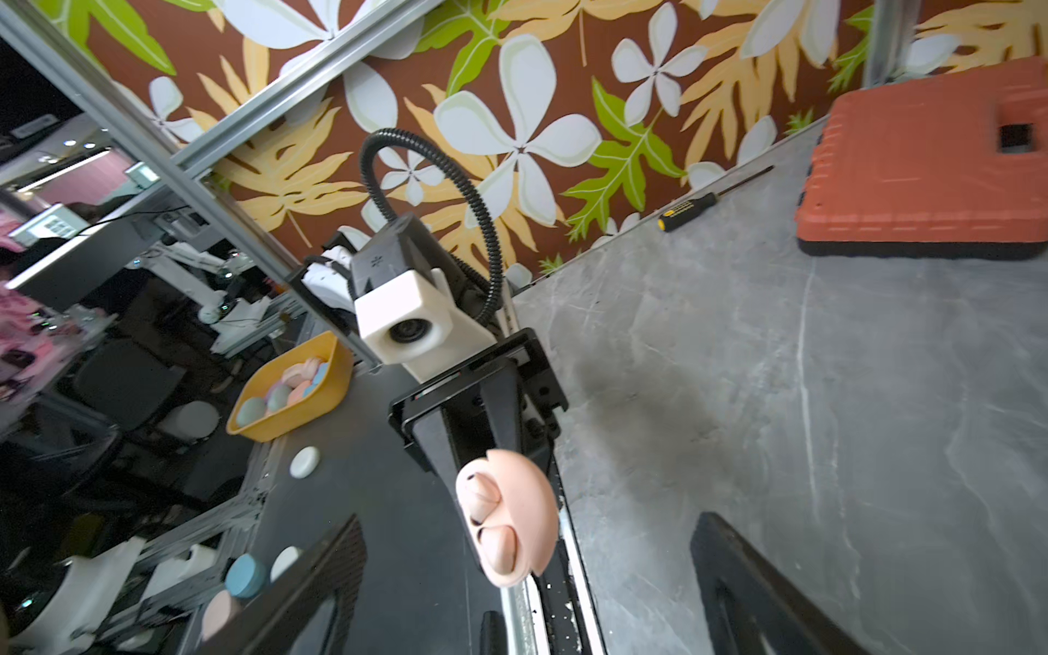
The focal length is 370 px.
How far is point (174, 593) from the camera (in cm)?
56.2
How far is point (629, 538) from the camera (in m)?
0.356
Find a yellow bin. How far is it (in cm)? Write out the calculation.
Location: (322, 346)
Edges: (226, 424), (353, 357)
Span in the image = sqrt((353 - 226)^2 + (424 - 357)^2) = 144 px
Real span: about 27.1 cm
Distance from the camera = focal length * real span / span in the image = 370 * 27.1 / 144 = 69.6 cm
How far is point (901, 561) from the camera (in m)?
0.267
